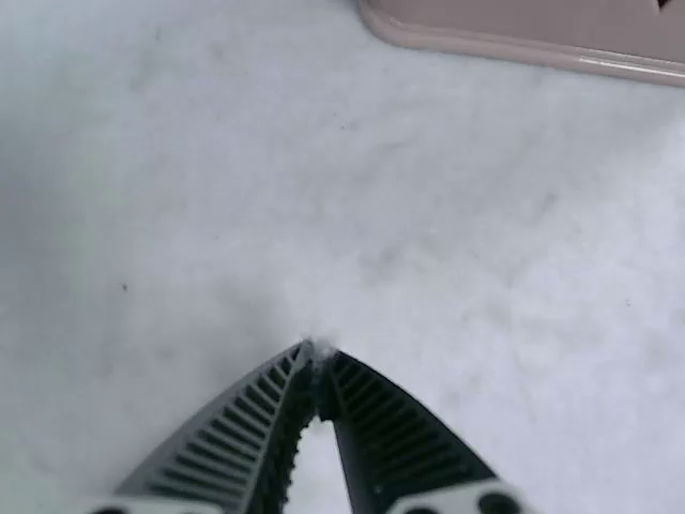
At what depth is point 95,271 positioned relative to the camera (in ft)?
0.443

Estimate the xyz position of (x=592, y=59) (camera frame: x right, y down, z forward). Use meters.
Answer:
(0.078, -0.061, 0.150)

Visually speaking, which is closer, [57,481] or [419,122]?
[57,481]

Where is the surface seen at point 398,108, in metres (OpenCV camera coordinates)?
(0.017, -0.045, 0.148)

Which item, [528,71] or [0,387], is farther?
[528,71]

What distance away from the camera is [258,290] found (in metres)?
0.136

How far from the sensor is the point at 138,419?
5.04 inches

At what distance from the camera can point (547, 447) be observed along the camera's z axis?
13.3 centimetres

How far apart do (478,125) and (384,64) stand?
1.37 inches

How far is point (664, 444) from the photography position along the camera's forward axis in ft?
0.440

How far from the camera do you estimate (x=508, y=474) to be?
131 millimetres

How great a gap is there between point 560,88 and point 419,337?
9.0cm

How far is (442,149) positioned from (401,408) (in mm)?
82

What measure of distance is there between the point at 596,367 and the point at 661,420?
0.89 inches

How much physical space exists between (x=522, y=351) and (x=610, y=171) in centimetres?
6.2

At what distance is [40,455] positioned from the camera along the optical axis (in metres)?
0.125

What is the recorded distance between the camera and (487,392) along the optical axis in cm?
13.4

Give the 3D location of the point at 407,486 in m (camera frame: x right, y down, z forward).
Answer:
(0.011, 0.038, 0.080)

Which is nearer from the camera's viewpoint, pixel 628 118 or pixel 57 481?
pixel 57 481

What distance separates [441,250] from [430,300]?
0.050ft

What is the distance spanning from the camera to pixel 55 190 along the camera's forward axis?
13.9cm
